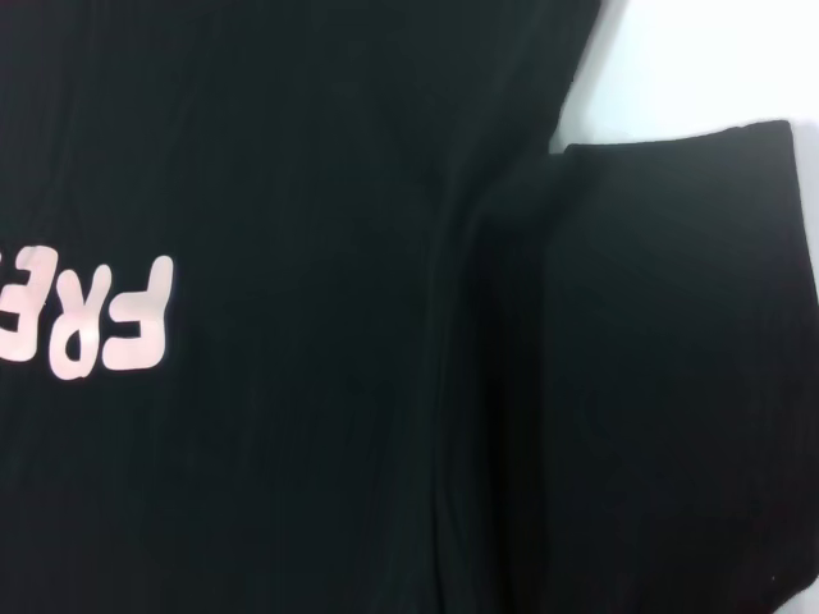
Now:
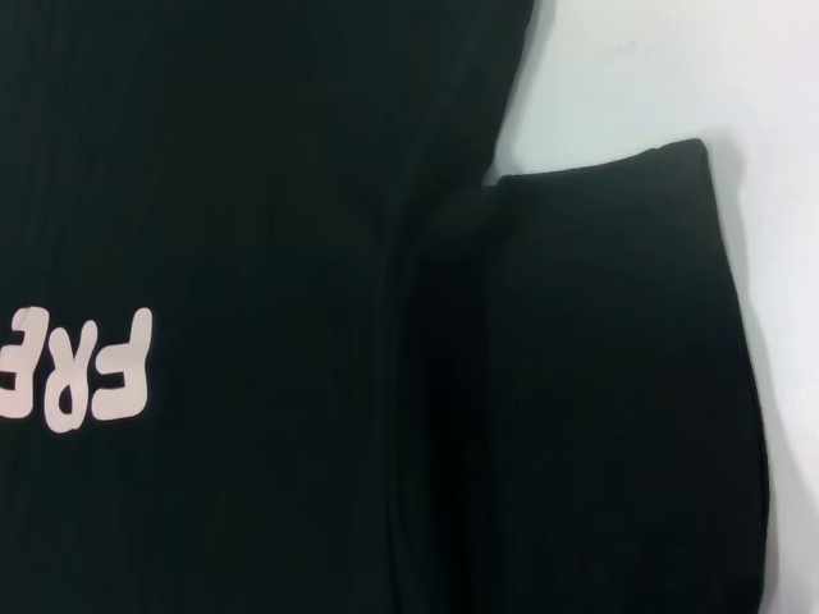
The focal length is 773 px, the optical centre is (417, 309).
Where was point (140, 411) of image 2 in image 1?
[156, 363]
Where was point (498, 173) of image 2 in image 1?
[564, 141]
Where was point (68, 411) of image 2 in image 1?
[76, 358]
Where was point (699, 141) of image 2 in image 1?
[786, 123]
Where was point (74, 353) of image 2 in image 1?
[85, 298]
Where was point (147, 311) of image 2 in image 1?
[168, 259]
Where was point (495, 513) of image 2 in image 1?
[544, 489]
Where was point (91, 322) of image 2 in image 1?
[105, 267]
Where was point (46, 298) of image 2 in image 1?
[55, 238]
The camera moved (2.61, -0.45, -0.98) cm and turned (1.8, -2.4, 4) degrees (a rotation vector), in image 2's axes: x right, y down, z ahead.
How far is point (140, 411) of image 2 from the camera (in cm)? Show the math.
In image 1: (156, 363)
Lens distortion: small
With the camera's turn undone = (156, 363) rotated by (-1.8, 2.4, -4) degrees = (196, 403)
Shift in x = 196 - 140 = 56 px
Pixels from centre = 196 - 417 = -221 px
Depth = (focal length * move right - pixels from centre * move ahead) / shift = (773 * 2.61 - (-221) * (-0.98)) / 56 = (2017.53 - 216.58) / 56 = 1800.95 / 56 = 32.2 cm
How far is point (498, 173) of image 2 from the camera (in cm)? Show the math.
In image 1: (564, 141)
Lens distortion: small
With the camera's turn undone = (564, 141) rotated by (-1.8, 2.4, -4) degrees = (585, 154)
Shift in x = 585 - 498 = 87 px
Pixels from centre = 585 - 417 = 168 px
Depth = (focal length * move right - pixels from centre * move ahead) / shift = (773 * 2.61 - 168 * (-0.98)) / 87 = (2017.53 - (-164.64)) / 87 = 2182.17 / 87 = 25.1 cm
